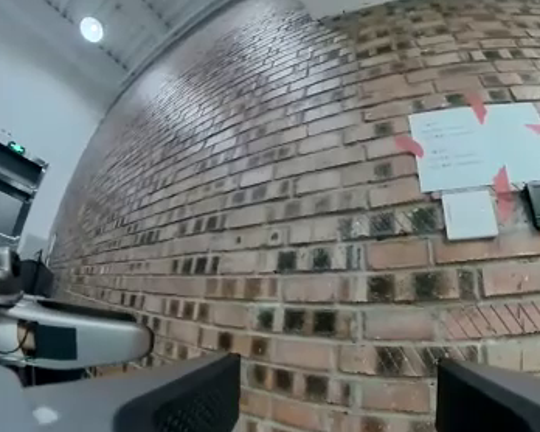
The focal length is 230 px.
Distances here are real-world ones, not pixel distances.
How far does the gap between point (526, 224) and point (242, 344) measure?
1.965 ft

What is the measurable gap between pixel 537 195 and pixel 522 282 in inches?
6.18

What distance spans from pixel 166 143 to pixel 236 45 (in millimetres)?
785

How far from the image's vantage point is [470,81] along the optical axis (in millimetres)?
403

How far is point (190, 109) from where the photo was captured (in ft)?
4.138

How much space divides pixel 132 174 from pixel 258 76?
93.2 centimetres

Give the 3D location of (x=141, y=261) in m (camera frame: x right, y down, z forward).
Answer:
(-0.499, 0.163, 0.886)

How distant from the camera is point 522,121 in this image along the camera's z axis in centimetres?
29.7

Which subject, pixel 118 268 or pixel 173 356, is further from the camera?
pixel 118 268

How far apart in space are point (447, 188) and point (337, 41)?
2.490ft

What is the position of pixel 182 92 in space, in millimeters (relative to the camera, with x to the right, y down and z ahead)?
(-610, -823, 1539)

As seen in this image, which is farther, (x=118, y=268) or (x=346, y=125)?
(x=118, y=268)

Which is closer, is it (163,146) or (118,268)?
(118,268)

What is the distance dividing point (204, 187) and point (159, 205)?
0.286 metres

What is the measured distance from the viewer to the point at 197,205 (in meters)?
0.784

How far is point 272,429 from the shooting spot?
354 millimetres

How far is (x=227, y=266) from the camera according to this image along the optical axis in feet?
1.937

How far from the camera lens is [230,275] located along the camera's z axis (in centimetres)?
57.2

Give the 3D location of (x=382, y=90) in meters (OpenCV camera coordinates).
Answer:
(0.277, -0.341, 0.542)

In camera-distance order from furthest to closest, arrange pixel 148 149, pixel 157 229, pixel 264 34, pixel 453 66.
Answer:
pixel 148 149, pixel 264 34, pixel 157 229, pixel 453 66

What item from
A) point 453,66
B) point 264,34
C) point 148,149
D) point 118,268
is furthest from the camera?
point 148,149

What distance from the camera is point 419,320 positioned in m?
0.293

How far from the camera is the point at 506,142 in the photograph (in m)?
0.306
